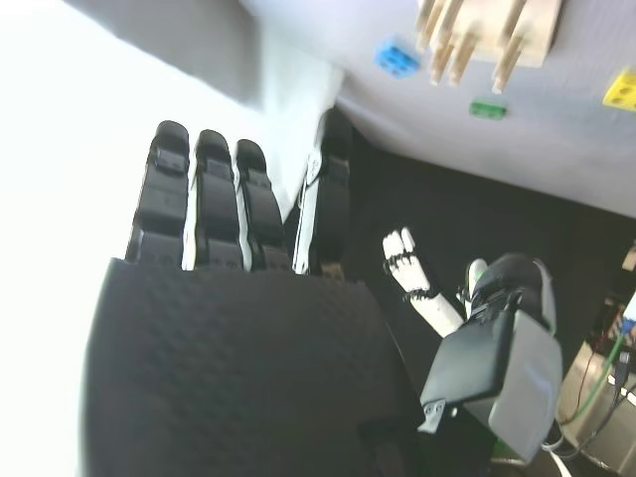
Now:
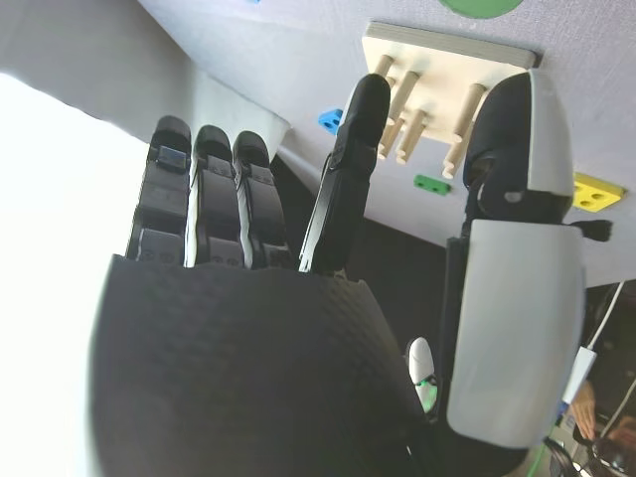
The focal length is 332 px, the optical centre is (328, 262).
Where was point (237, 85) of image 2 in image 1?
[298, 39]
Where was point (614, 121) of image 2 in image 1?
out of view
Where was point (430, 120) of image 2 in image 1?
[478, 41]
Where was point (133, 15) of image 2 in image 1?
out of view
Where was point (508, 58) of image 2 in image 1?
out of view
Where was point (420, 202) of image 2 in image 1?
[477, 134]
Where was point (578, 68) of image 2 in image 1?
out of view
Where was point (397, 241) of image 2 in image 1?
[456, 183]
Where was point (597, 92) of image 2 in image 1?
out of view
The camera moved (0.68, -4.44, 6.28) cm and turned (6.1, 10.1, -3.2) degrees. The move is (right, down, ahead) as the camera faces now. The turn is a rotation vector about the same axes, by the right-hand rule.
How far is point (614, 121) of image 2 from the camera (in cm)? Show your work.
Match in image 1: out of view, so can't triangulate
Depth by eye: about 21.7 cm
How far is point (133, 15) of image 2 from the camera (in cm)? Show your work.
Match in image 1: out of view, so can't triangulate
Depth by eye: about 34.3 cm
